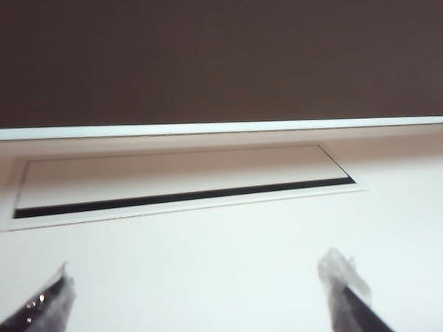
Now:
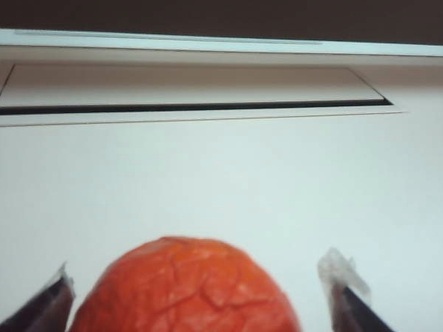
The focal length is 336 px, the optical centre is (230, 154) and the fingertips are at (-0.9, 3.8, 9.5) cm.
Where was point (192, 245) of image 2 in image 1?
out of view
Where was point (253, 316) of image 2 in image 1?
out of view
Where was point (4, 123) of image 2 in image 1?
[25, 226]
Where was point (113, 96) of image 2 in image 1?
[117, 189]
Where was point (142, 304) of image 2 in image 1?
out of view
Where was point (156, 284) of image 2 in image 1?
out of view
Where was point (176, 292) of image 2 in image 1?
out of view
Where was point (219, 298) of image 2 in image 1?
out of view
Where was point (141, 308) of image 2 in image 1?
out of view
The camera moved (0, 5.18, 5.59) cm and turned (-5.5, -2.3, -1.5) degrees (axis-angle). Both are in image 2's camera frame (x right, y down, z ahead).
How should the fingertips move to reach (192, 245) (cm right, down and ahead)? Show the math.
Same point in image 1: out of view, so can't triangulate
Depth by eye ~ 10.5 cm
Right of the camera = (x - centre x) * depth / focal length = (192 - 230) * 10.5 / 336 = -1.2 cm
Down from the camera = (y - centre y) * depth / focal length = (245 - 154) * 10.5 / 336 = 2.8 cm
Offset = (right, down, depth) - fingertips = (-1.2, 2.8, 10.5) - (-0.9, 3.8, 9.5) = (-0.3, -1.0, 1.0) cm
Would the fingertips close on that exact spot? maybe
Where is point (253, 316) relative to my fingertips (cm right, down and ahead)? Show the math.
Same point in image 1: out of view, so can't triangulate
Depth by eye ~ 8.8 cm
Right of the camera = (x - centre x) * depth / focal length = (253 - 230) * 8.8 / 336 = 0.6 cm
Down from the camera = (y - centre y) * depth / focal length = (316 - 154) * 8.8 / 336 = 4.2 cm
Offset = (right, down, depth) - fingertips = (0.6, 4.2, 8.8) - (-0.9, 3.8, 9.5) = (1.5, 0.4, -0.7) cm
Would the fingertips close on that exact spot? yes
